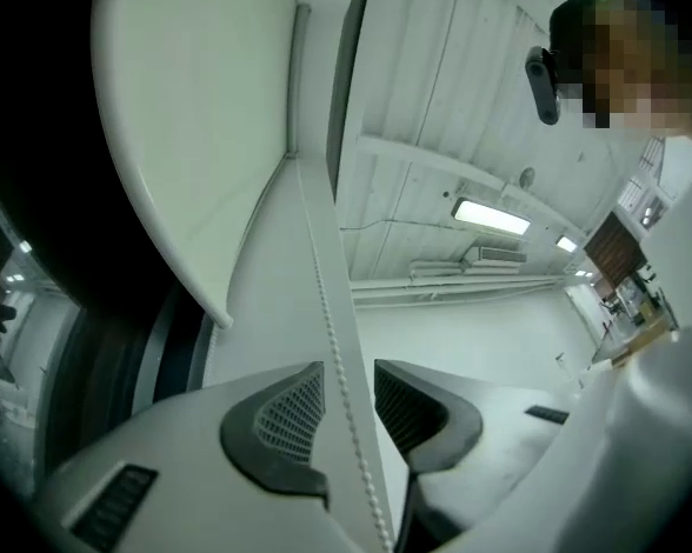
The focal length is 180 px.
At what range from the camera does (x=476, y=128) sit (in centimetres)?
102.4

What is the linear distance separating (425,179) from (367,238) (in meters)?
0.811

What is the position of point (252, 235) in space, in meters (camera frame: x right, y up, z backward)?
(-0.224, 0.097, -0.393)

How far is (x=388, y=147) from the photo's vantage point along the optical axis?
100.3cm

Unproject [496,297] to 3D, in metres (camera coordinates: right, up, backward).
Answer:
(2.547, -0.353, -2.465)

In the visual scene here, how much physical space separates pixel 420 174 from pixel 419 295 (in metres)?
1.618

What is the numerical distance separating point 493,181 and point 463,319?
1960 mm

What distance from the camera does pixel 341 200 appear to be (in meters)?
1.266

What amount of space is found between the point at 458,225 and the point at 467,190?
45.5 centimetres

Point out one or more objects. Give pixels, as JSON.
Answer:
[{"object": "chain", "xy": [340, 365]}]

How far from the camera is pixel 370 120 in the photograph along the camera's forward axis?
1010 millimetres

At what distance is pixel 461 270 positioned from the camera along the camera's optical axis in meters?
2.214

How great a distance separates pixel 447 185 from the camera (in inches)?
57.40

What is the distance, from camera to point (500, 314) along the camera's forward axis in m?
2.424

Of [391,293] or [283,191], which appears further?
[391,293]

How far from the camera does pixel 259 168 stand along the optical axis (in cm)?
42.6

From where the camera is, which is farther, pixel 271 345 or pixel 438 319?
pixel 438 319

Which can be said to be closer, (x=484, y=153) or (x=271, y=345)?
(x=271, y=345)
